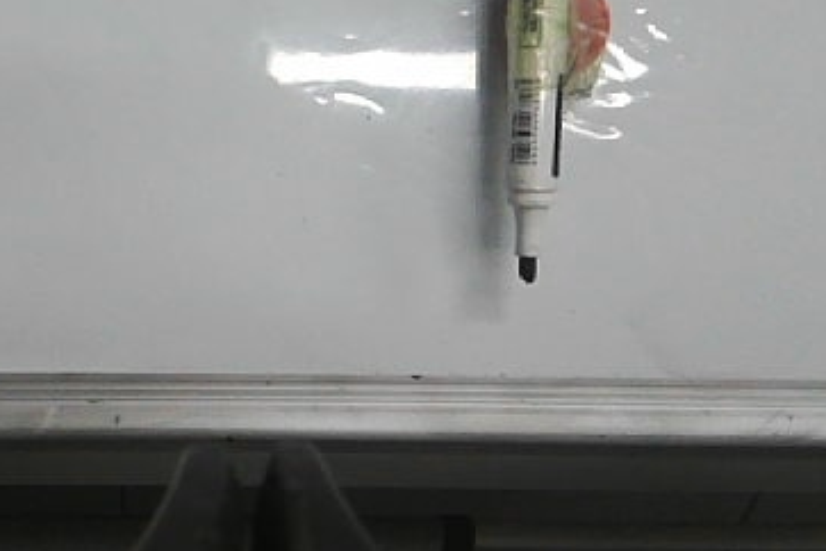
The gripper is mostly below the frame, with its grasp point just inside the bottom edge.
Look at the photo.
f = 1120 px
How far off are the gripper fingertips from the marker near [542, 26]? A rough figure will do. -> 22 centimeters
